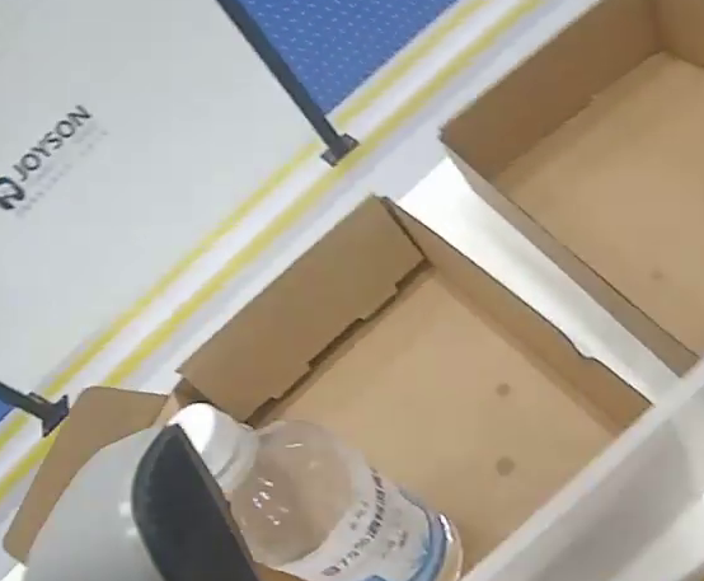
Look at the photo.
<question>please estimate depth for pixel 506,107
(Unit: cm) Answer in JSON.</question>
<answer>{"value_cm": 52.1}</answer>
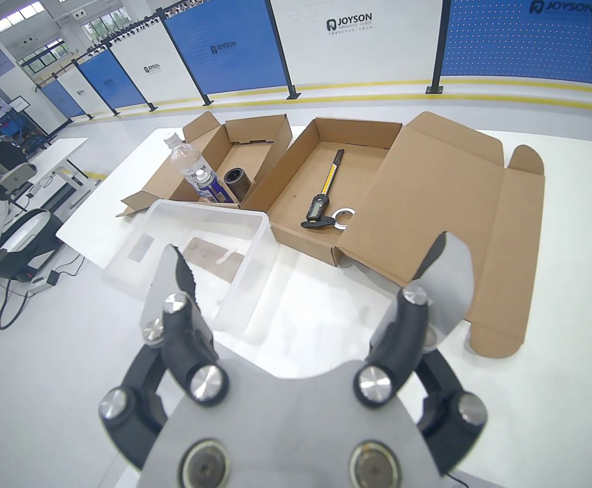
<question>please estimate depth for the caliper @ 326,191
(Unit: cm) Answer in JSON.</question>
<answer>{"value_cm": 47.4}</answer>
